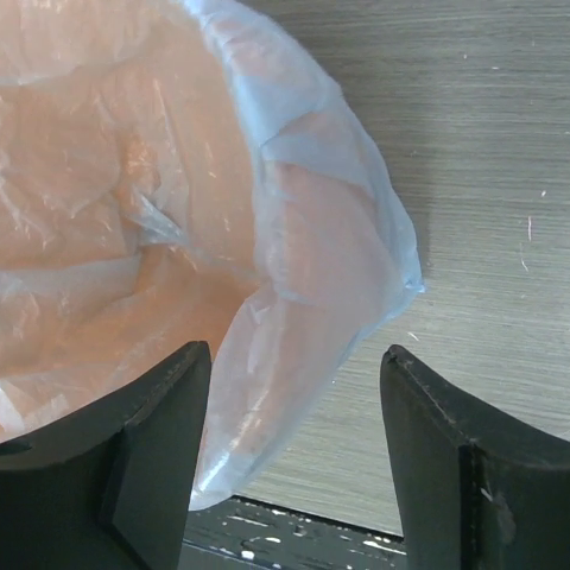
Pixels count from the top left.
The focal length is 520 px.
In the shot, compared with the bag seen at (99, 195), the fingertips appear lower.
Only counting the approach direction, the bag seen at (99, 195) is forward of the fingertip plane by 0.197 meters.
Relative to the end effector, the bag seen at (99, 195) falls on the left.
